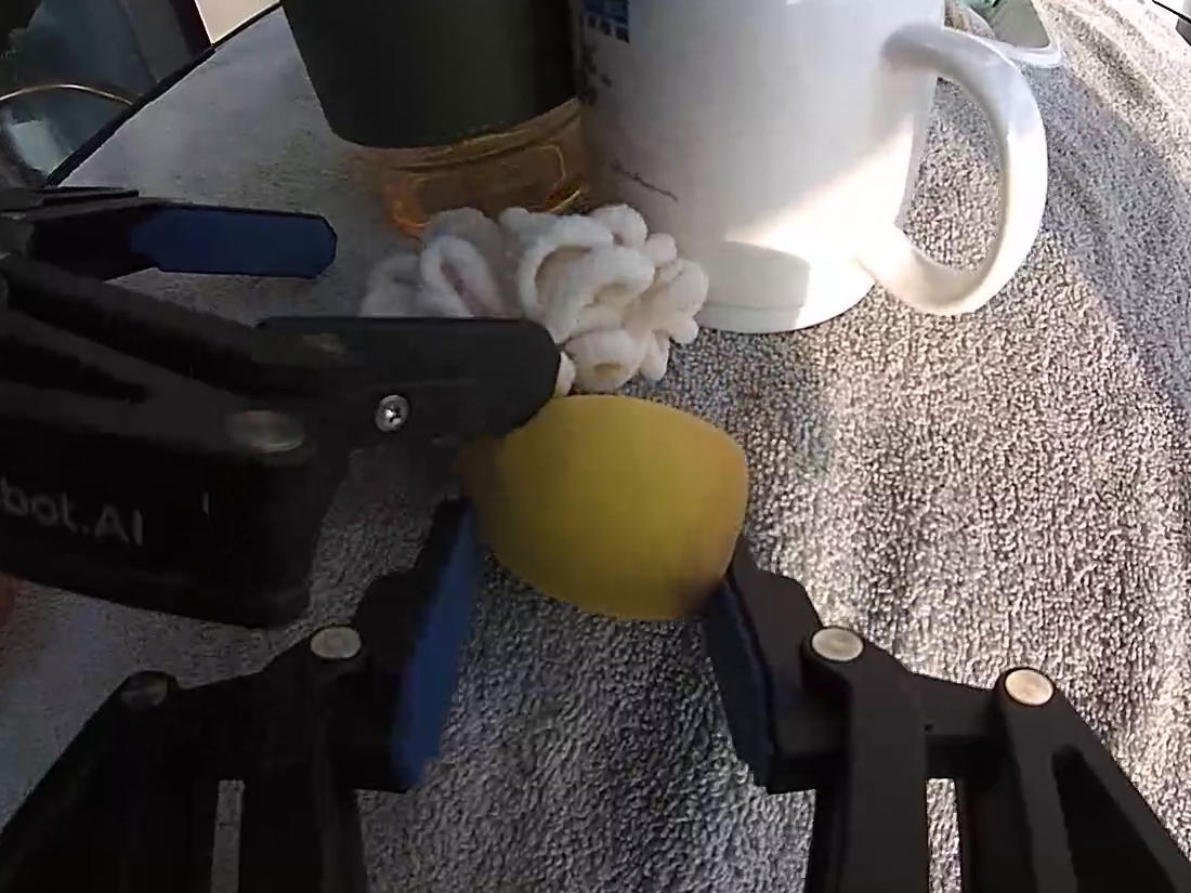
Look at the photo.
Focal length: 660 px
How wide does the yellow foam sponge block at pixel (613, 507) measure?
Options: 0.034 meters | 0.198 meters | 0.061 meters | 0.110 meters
0.034 meters
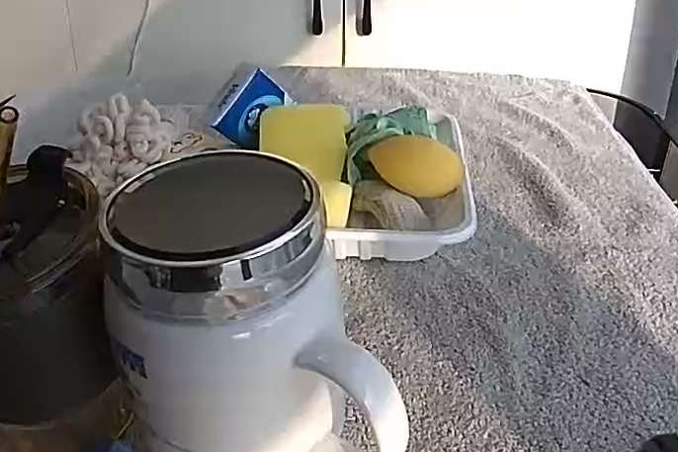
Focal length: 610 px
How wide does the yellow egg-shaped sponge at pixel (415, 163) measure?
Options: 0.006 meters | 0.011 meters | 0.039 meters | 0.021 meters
0.039 meters
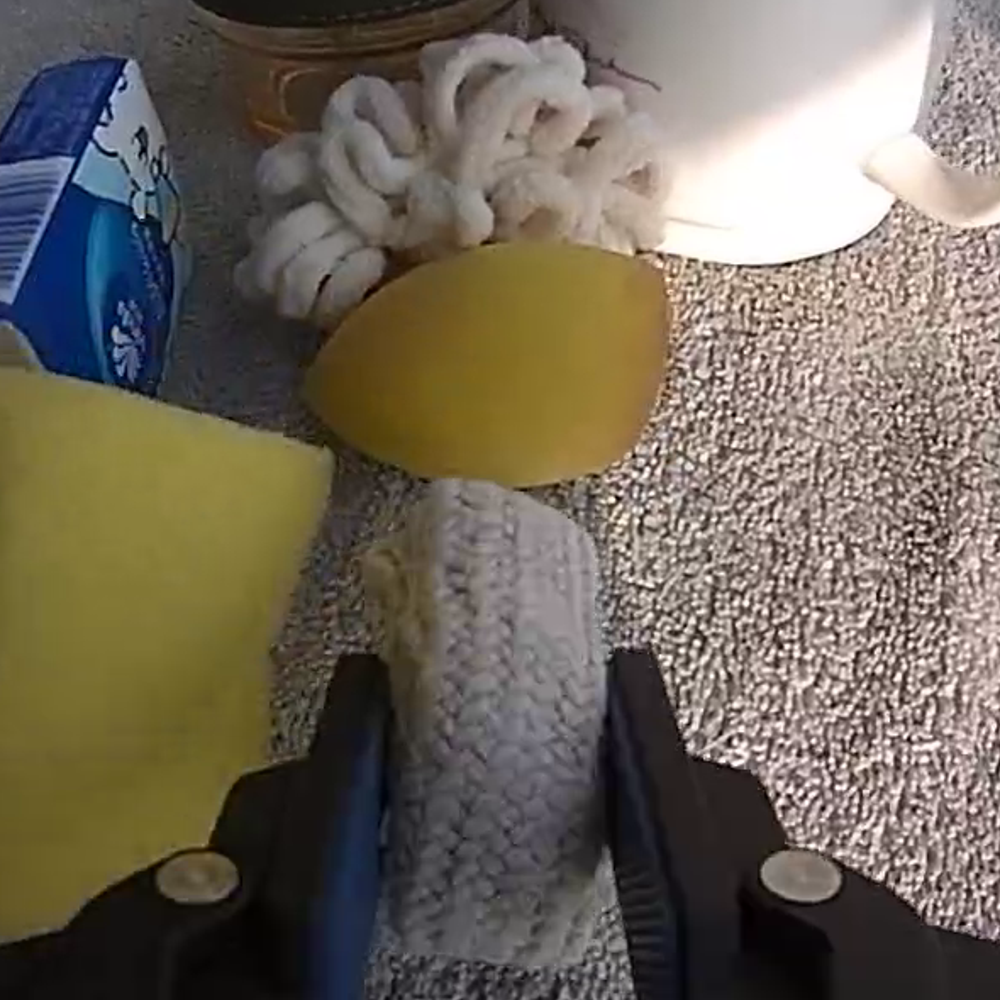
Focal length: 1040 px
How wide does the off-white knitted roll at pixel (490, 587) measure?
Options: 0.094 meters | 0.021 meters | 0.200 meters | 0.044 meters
0.021 meters
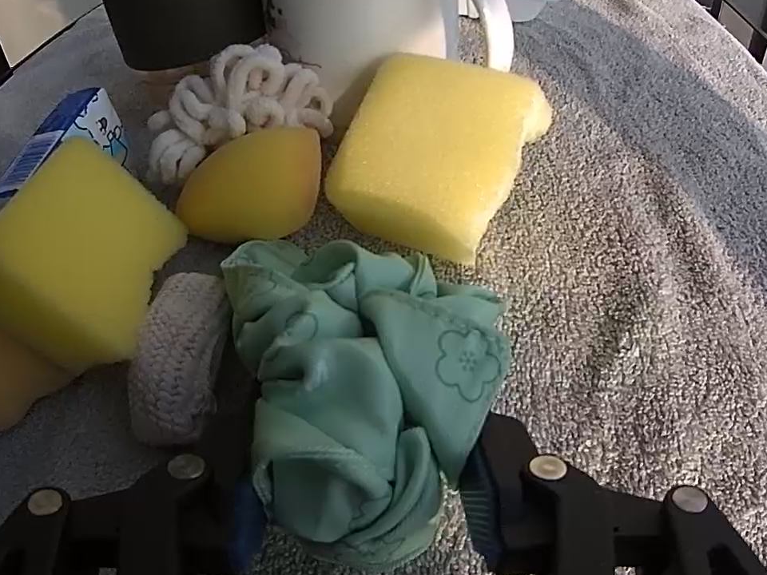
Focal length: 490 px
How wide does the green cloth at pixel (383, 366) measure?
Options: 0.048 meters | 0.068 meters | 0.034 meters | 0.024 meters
0.048 meters
